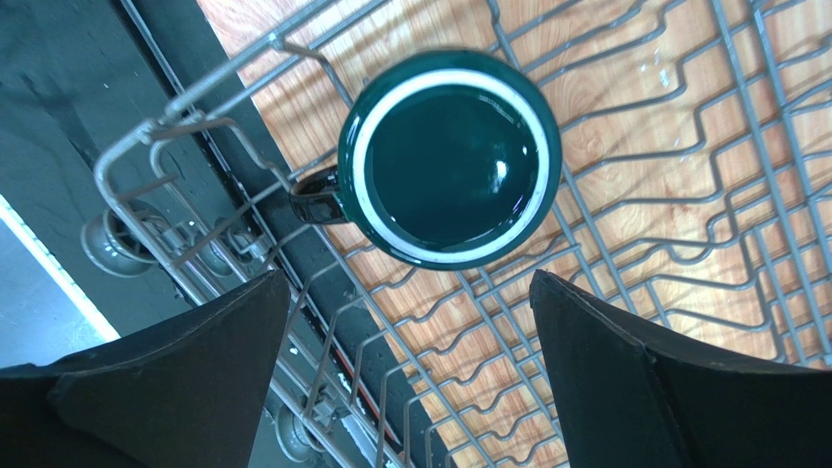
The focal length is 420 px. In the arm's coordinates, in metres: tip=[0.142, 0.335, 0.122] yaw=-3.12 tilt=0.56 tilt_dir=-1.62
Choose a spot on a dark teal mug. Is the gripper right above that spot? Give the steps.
Dark teal mug: pixel (450, 156)
Going straight down, the gripper lands at: (408, 266)
Gap right in the picture ~ 0.015 m
Gap up in the picture ~ 0.042 m
Picture right, in the arm's axes = (cos(yaw), sin(yaw)) = (cos(-3.12), sin(-3.12)) = (-1.000, -0.022)
Picture up, in the arm's axes = (-sin(yaw), cos(yaw)) = (0.022, -1.000)
Move = gap right * picture right + gap up * picture up = 0.015 * (-1.000, -0.022) + 0.042 * (0.022, -1.000) = (-0.014, -0.042) m
New position = tip + move = (0.142, 0.335) + (-0.014, -0.042) = (0.128, 0.293) m
Length of the move = sqrt((-0.014)**2 + (-0.042)**2) = 0.044 m
Lined up (within 0.02 m)? 0.044 >= 0.02, so no
